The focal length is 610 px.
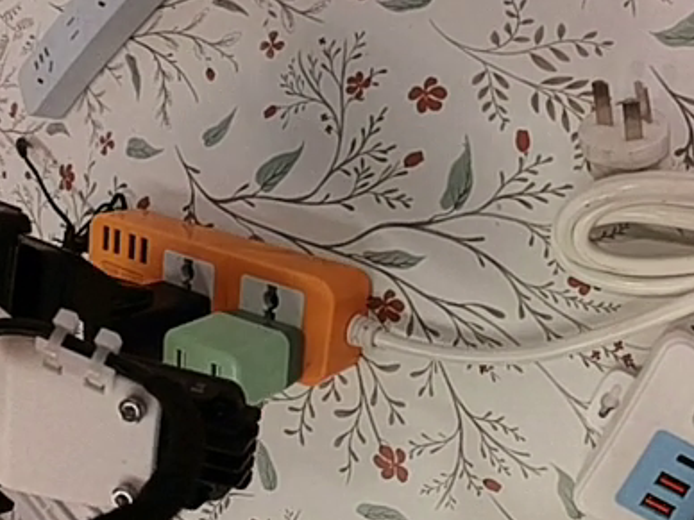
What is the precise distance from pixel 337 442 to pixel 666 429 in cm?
15.4

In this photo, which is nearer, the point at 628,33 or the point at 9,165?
the point at 628,33

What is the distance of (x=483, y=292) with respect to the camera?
252 mm

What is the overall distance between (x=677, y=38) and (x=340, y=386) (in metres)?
0.216

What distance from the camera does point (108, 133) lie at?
36.1cm

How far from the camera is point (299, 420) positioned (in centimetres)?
29.7

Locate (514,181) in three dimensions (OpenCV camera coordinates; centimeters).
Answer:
(6.9, -3.3, 24.5)

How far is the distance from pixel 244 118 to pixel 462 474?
0.205m

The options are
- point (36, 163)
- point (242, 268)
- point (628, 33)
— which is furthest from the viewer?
point (36, 163)

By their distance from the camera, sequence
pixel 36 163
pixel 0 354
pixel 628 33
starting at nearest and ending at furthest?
pixel 0 354 < pixel 628 33 < pixel 36 163

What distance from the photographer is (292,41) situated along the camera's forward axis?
0.970 feet

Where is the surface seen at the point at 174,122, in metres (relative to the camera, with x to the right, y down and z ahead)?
(-0.099, -0.077, 0.333)

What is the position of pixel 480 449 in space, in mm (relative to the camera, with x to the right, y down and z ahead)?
(57, 83, 254)

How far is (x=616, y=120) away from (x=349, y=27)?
139 mm

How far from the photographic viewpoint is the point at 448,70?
25.8cm

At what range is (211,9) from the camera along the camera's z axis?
0.322 meters

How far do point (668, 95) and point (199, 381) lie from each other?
20.1cm

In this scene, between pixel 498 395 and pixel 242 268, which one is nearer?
pixel 498 395

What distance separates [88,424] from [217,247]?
13.8 centimetres

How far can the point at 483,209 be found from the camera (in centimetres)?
25.1

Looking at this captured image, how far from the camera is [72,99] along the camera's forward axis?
373 mm

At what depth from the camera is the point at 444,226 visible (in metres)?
0.260

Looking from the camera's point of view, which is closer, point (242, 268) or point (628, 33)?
point (628, 33)
